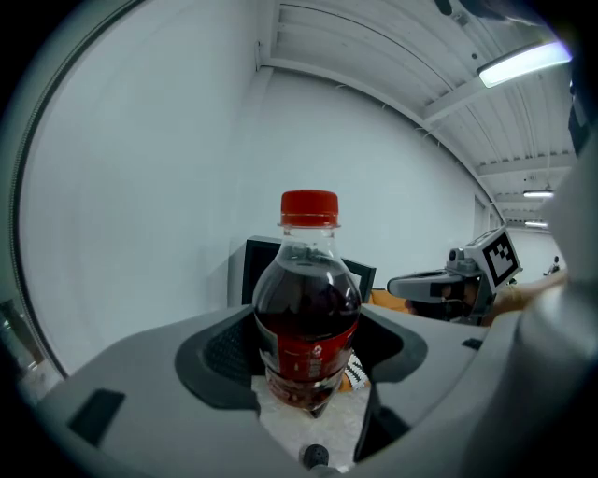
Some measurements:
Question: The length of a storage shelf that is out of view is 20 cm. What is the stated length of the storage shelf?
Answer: 20 cm

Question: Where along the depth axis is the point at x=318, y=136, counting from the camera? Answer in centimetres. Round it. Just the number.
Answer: 108

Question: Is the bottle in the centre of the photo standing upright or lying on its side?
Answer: Standing upright

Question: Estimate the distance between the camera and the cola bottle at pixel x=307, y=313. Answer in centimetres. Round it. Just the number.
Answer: 8

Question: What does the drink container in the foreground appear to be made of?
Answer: It appears to be made of clear plastic.

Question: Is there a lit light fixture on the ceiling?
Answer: Yes, there is a lit light fixture on the ceiling.

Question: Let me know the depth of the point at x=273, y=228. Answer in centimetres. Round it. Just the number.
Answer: 108

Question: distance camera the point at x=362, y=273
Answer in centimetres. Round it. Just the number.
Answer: 47

